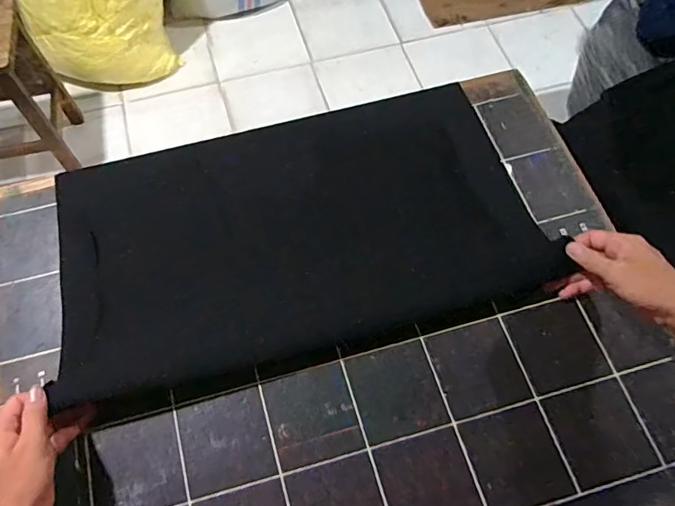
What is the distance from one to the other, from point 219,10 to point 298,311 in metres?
1.860

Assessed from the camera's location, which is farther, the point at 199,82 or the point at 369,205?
the point at 199,82

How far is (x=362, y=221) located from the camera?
615mm

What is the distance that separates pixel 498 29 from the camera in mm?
2117

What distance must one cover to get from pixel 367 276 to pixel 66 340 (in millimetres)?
372

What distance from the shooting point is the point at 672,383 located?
1.856ft

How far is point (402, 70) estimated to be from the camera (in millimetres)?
2001

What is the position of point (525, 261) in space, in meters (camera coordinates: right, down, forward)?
(0.236, 0.011, 0.615)

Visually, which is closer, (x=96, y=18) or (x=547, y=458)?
(x=547, y=458)

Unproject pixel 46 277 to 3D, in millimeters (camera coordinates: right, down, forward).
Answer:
(-367, 32, 555)

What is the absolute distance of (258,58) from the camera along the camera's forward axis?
1.988m

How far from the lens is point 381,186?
63.7 centimetres

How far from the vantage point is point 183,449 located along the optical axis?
1.631ft

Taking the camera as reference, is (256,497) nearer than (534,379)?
Yes

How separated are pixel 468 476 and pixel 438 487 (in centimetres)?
3.6

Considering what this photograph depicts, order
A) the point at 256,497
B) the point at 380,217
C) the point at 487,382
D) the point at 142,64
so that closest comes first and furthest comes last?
the point at 256,497, the point at 487,382, the point at 380,217, the point at 142,64

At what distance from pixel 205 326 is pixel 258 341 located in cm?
6.7

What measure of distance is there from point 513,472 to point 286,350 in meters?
0.278

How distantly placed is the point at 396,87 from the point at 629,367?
5.414 ft

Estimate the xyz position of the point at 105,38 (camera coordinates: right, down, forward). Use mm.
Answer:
(-851, -786, 1630)

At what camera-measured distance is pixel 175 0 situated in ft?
6.376

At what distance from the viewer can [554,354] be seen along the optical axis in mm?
574

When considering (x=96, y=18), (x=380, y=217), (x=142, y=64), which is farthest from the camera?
(x=142, y=64)
